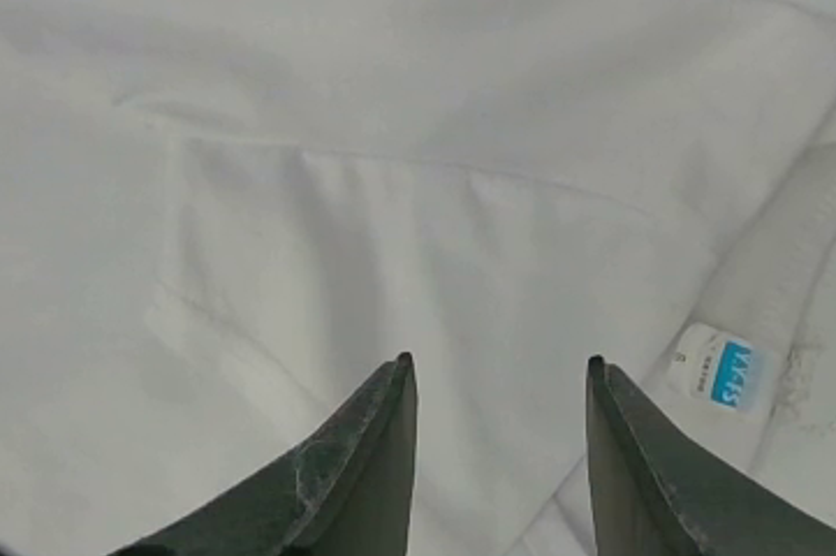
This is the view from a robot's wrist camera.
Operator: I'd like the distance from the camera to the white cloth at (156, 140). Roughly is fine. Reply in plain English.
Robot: That's 0.30 meters.
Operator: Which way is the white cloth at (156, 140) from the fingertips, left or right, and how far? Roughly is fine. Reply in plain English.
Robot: 0.12 meters to the left, roughly.
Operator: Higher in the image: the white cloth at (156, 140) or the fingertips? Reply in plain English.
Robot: In the image, the white cloth at (156, 140) appears higher than the fingertips.
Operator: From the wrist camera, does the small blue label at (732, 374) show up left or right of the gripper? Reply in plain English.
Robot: Right!
